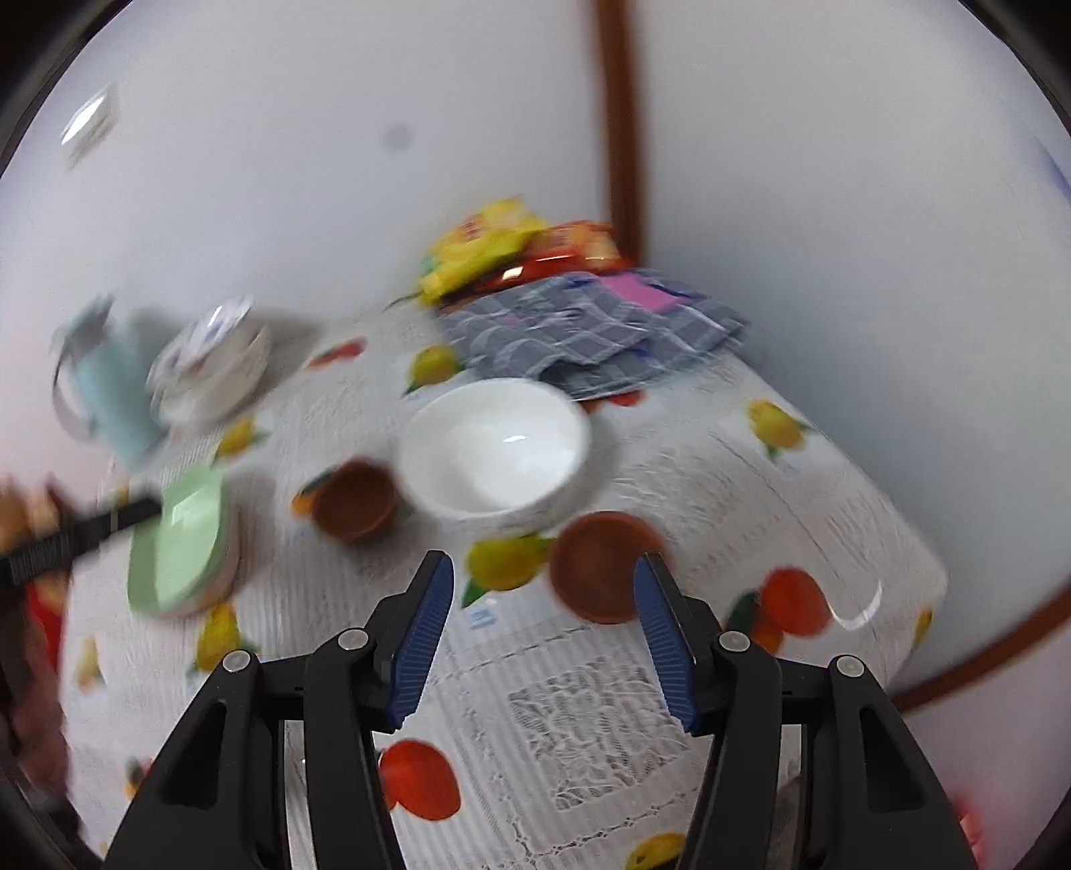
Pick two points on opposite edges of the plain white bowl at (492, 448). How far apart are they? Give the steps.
Actual size ≈ 12.3 cm
Edge pixels: (398, 451), (589, 445)
Apparent size = √((589 - 398)² + (451 - 445)²) = 191 px
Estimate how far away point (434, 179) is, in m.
0.490
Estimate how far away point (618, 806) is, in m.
0.152
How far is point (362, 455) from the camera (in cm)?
33.9
